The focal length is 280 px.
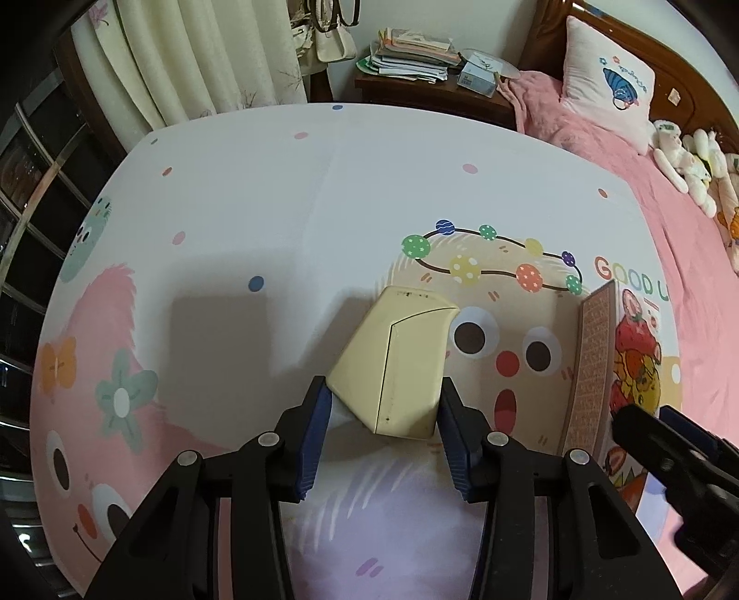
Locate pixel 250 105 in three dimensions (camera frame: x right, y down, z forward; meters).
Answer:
(-0.286, -0.466, 0.454)

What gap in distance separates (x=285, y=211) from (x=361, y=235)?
0.056m

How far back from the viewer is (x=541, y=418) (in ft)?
0.409

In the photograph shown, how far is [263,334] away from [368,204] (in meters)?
0.103

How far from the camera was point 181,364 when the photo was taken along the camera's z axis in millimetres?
133

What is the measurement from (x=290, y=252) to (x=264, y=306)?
0.119ft

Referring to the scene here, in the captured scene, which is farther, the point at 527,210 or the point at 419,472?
the point at 527,210

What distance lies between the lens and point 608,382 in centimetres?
9.8

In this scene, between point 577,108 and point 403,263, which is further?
point 577,108

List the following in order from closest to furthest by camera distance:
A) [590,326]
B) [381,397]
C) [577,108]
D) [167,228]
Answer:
[381,397]
[590,326]
[167,228]
[577,108]

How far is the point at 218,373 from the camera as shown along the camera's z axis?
13.3 centimetres

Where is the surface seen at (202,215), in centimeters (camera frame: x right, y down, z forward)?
(-13.2, -7.5, 17.4)

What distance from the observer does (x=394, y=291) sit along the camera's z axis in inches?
5.22

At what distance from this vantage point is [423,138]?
0.206 meters

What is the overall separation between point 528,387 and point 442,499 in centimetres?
7.2

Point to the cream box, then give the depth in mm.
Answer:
(393,360), 115 mm

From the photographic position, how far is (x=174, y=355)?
0.135 meters

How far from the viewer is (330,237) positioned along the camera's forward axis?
0.537ft
